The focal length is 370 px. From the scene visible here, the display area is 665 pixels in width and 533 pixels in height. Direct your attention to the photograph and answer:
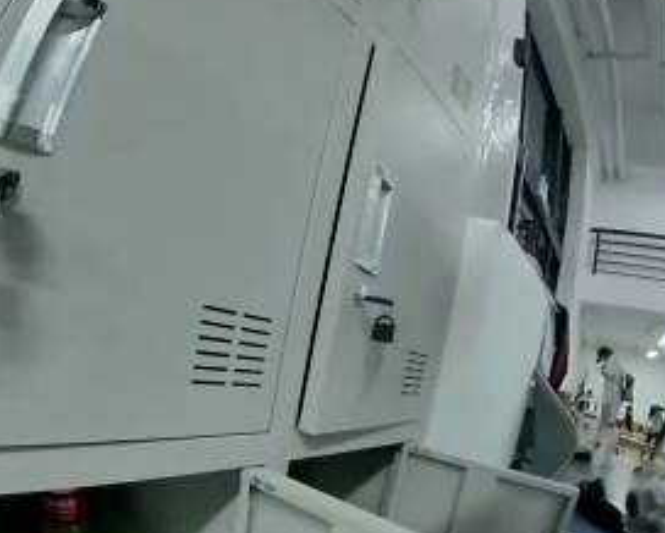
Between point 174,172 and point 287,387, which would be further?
point 287,387

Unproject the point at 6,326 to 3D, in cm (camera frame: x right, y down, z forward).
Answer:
(-17.8, 1.9, 16.6)

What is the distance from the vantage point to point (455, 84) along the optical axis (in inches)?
22.56

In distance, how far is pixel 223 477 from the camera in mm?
336

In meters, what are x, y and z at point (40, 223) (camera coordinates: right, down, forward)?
(-0.160, -0.034, 0.185)

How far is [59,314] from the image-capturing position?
189mm

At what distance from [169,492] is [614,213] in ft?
25.173

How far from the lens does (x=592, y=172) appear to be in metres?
6.083

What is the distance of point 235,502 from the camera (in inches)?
12.48

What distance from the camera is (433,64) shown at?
1.703 ft

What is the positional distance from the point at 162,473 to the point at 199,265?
15.4cm

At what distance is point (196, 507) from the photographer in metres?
0.352

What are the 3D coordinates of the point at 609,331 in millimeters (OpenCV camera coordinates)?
(4647, 791, 5320)

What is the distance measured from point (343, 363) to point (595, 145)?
753.5 cm

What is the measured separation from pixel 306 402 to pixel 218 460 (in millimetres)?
101

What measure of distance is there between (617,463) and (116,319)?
225.51 inches

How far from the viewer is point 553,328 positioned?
2.413 m

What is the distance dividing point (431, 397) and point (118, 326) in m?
0.467

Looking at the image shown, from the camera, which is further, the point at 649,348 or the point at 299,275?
the point at 649,348

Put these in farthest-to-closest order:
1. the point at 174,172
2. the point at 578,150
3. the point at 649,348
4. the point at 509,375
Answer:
the point at 578,150 → the point at 649,348 → the point at 509,375 → the point at 174,172

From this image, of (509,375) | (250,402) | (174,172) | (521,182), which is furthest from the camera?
(521,182)

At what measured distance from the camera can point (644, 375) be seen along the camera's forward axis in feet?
15.580

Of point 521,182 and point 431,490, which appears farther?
point 521,182
